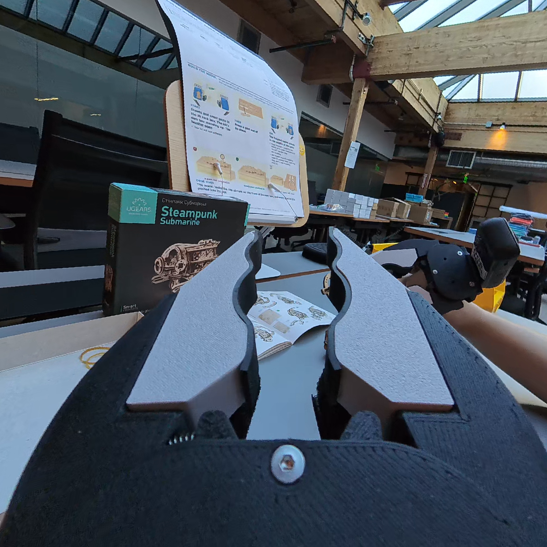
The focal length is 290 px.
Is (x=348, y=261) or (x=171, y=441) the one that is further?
(x=348, y=261)

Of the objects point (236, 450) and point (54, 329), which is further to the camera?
point (54, 329)

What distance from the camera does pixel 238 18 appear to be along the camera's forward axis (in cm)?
407.5

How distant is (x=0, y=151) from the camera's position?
181.1 centimetres

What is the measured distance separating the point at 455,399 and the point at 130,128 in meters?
4.570

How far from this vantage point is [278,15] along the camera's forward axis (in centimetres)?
424.7

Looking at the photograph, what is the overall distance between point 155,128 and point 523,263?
4272 millimetres

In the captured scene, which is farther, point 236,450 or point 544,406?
point 544,406

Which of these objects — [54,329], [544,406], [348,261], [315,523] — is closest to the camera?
[315,523]

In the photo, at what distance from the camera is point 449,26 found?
355.4cm

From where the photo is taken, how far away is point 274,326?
1.464 ft

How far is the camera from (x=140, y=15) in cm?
333.9

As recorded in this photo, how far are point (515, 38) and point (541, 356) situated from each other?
4.745m

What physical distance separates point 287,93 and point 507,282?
1861mm

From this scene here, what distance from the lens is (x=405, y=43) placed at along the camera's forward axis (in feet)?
12.881

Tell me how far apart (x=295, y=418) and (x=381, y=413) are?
0.250 metres

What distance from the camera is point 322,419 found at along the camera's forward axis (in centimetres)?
29.0

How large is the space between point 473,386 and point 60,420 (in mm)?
88

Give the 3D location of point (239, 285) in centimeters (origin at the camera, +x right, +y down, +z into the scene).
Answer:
(-1.1, 0.4, 9.9)

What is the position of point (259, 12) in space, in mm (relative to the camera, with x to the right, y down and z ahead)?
(-178, -3850, 4178)

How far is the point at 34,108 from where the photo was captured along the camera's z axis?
3223 millimetres

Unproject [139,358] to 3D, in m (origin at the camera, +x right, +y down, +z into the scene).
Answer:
(-0.032, 0.021, 0.077)

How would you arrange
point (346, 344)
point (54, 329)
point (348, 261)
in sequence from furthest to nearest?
point (54, 329) > point (348, 261) > point (346, 344)
